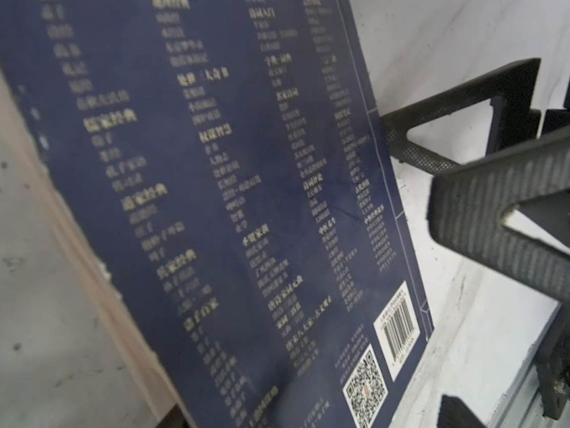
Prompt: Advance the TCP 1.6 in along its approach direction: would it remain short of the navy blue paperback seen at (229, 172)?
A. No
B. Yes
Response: A

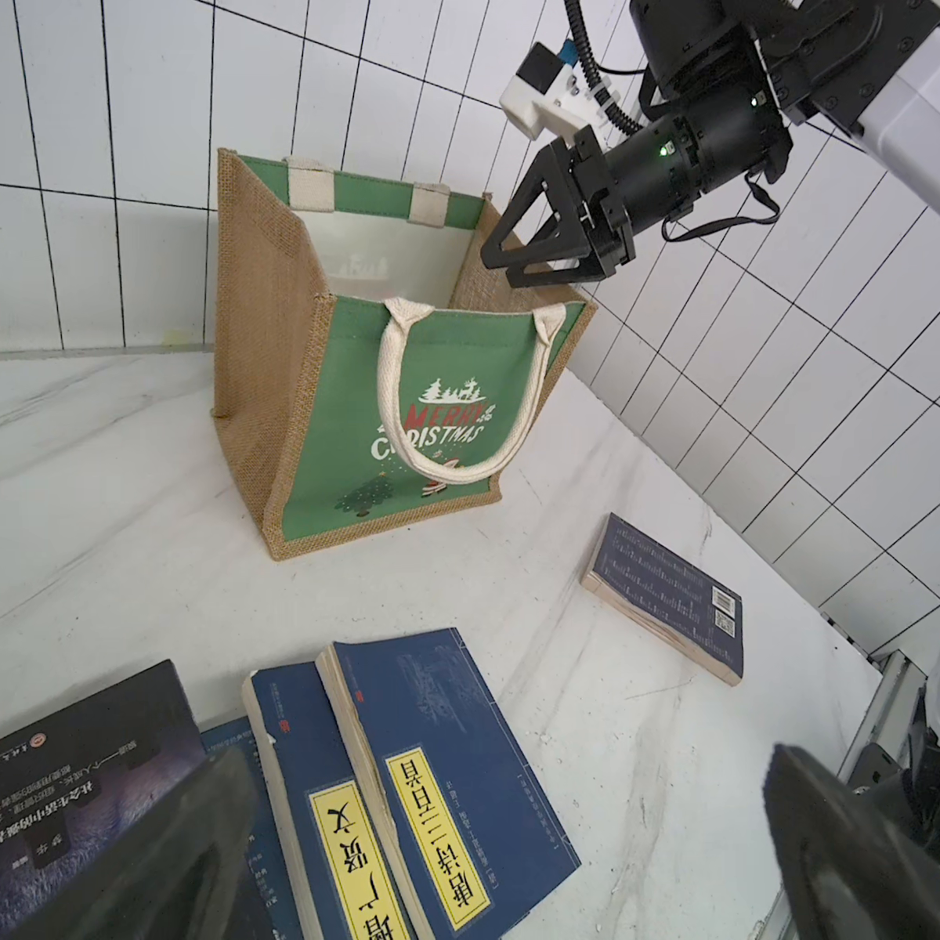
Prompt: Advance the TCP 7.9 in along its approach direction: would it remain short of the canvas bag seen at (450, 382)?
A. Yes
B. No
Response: A

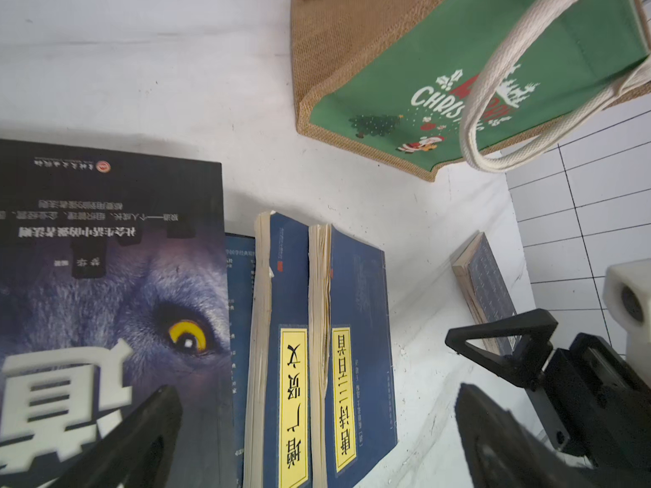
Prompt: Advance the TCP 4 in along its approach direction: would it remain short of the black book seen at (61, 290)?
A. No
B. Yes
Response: A

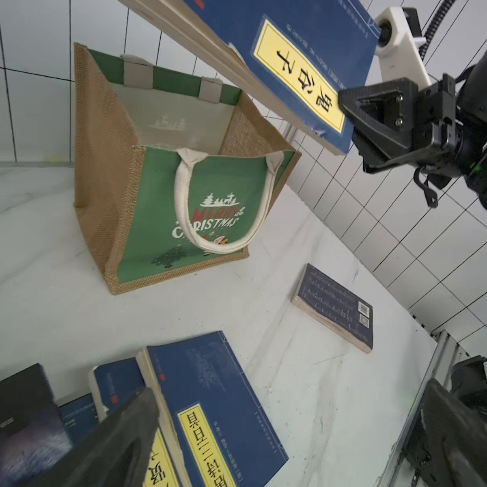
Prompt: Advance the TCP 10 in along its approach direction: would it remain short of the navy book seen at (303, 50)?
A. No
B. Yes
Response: A

